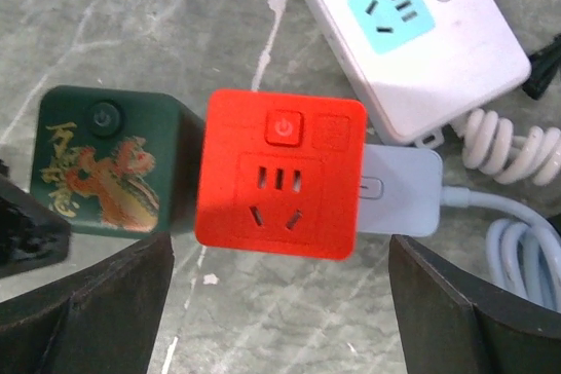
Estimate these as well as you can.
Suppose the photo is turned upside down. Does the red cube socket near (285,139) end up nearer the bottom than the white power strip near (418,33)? no
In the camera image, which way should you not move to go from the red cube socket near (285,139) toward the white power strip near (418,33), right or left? left
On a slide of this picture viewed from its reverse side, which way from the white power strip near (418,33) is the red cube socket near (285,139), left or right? right
